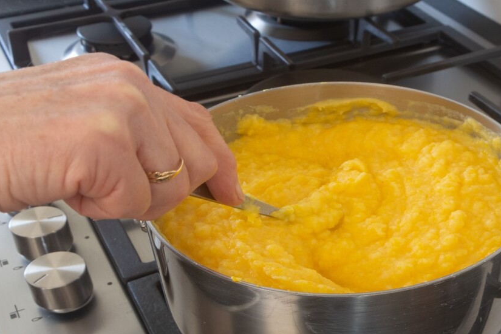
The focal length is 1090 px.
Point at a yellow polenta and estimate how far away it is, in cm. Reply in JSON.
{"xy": [354, 200], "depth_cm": 61.2}
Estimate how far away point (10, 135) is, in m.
0.480
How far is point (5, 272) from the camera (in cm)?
63.9
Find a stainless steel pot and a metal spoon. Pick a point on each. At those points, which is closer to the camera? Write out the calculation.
Stainless steel pot: at (344, 322), depth ~ 49.7 cm
Metal spoon: at (243, 206), depth ~ 58.3 cm
Compare the depths: 49.7 < 58.3
Closer: stainless steel pot
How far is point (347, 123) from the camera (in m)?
0.672
